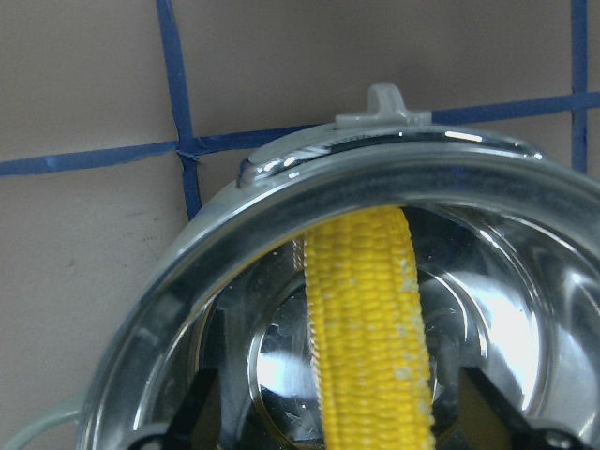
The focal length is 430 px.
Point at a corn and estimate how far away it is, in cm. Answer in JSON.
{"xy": [367, 335], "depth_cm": 19.1}
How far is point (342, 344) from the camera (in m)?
0.191
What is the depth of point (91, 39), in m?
0.240
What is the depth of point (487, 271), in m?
0.231
